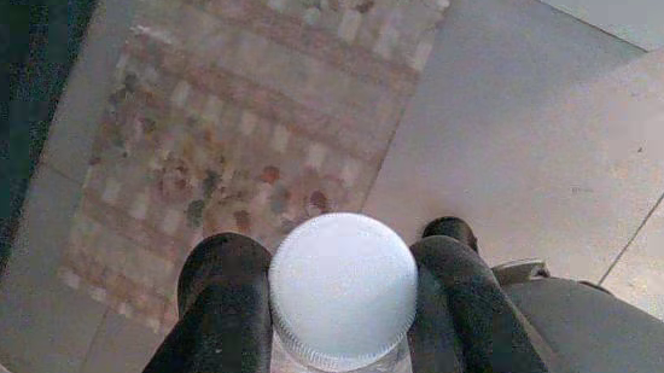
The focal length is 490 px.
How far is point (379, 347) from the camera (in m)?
0.09
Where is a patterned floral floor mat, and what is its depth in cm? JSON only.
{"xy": [262, 103], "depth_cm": 66.9}
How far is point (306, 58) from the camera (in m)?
0.65
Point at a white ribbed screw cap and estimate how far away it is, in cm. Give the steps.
Pixel: (343, 291)
Opposite edges: (343, 214), (343, 369)
Apparent size = 369 - 214 = 155 px
Actual size ≈ 2.9 cm
Distance = focal length * actual size / apparent size = 490 * 2.9 / 155 = 9.2 cm
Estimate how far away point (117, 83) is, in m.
0.70
